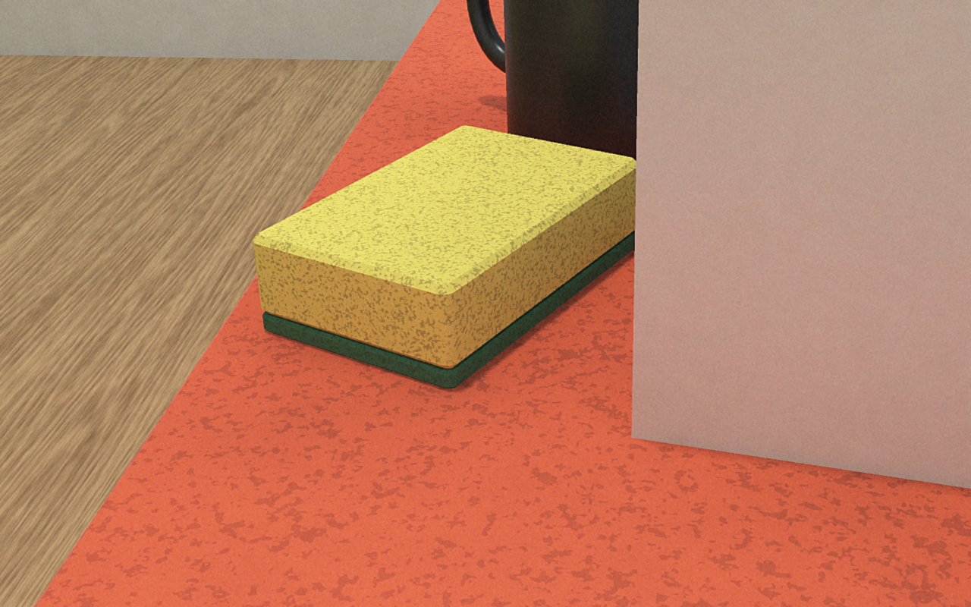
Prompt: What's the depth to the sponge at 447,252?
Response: The camera is 37 cm from the sponge at 447,252.

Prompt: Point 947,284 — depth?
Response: About 29 cm.

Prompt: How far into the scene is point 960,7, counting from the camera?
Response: It's about 27 cm away.

